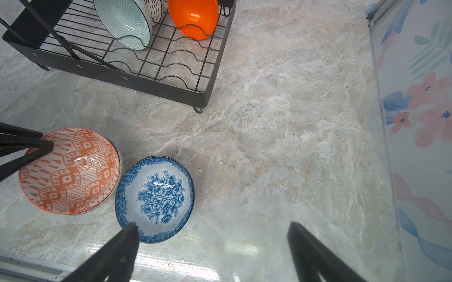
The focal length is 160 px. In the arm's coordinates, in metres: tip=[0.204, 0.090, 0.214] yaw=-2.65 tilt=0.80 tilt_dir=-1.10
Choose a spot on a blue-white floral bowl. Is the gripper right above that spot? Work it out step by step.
Blue-white floral bowl: at (156, 190)
Spot straight below the gripper: (210, 210)
Gap right in the picture ≈ -0.096 m
Gap up in the picture ≈ 0.032 m
Picture right, in the arm's axes = (cos(yaw), sin(yaw)) = (cos(-2.65), sin(-2.65)) = (-0.882, -0.472)
Picture up, in the arm's axes = (-sin(yaw), cos(yaw)) = (0.472, -0.882)
Move = gap right · picture right + gap up · picture up = -0.096 · (-0.882, -0.472) + 0.032 · (0.472, -0.882) = (0.100, 0.017) m
Target = tip + move = (0.204, 0.090) + (0.100, 0.017) = (0.304, 0.107) m
Distance to move = √(0.100² + 0.017²) = 0.101 m
Lined up (within 0.02 m)? 0.101 ≥ 0.02, so no
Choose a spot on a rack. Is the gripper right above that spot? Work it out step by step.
Rack: at (149, 68)
Spot straight below the gripper: (210, 210)
Gap right in the picture ≈ -0.140 m
Gap up in the picture ≈ 0.286 m
Picture right, in the arm's axes = (cos(yaw), sin(yaw)) = (cos(-2.65), sin(-2.65)) = (-0.882, -0.472)
Picture up, in the arm's axes = (-sin(yaw), cos(yaw)) = (0.472, -0.882)
Move = gap right · picture right + gap up · picture up = -0.140 · (-0.882, -0.472) + 0.286 · (0.472, -0.882) = (0.258, -0.186) m
Target = tip + move = (0.204, 0.090) + (0.258, -0.186) = (0.462, -0.096) m
Distance to move = √(0.258² + (-0.186)²) = 0.318 m
Lined up (within 0.02 m)? 0.318 ≥ 0.02, so no
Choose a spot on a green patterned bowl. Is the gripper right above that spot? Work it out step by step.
Green patterned bowl: at (124, 16)
Spot straight below the gripper: (210, 210)
Gap right in the picture ≈ -0.187 m
Gap up in the picture ≈ 0.376 m
Picture right, in the arm's axes = (cos(yaw), sin(yaw)) = (cos(-2.65), sin(-2.65)) = (-0.882, -0.472)
Picture up, in the arm's axes = (-sin(yaw), cos(yaw)) = (0.472, -0.882)
Move = gap right · picture right + gap up · picture up = -0.187 · (-0.882, -0.472) + 0.376 · (0.472, -0.882) = (0.342, -0.243) m
Target = tip + move = (0.204, 0.090) + (0.342, -0.243) = (0.546, -0.153) m
Distance to move = √(0.342² + (-0.243)²) = 0.420 m
Lined up (within 0.02 m)? 0.420 ≥ 0.02, so no
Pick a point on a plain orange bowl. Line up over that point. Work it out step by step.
Plain orange bowl: at (189, 12)
Spot straight below the gripper: (210, 210)
Gap right in the picture ≈ -0.048 m
Gap up in the picture ≈ 0.393 m
Picture right, in the arm's axes = (cos(yaw), sin(yaw)) = (cos(-2.65), sin(-2.65)) = (-0.882, -0.472)
Picture up, in the arm's axes = (-sin(yaw), cos(yaw)) = (0.472, -0.882)
Move = gap right · picture right + gap up · picture up = -0.048 · (-0.882, -0.472) + 0.393 · (0.472, -0.882) = (0.228, -0.324) m
Target = tip + move = (0.204, 0.090) + (0.228, -0.324) = (0.432, -0.234) m
Distance to move = √(0.228² + (-0.324)²) = 0.396 m
Already lined up (within 0.02 m)? 0.396 ≥ 0.02, so no
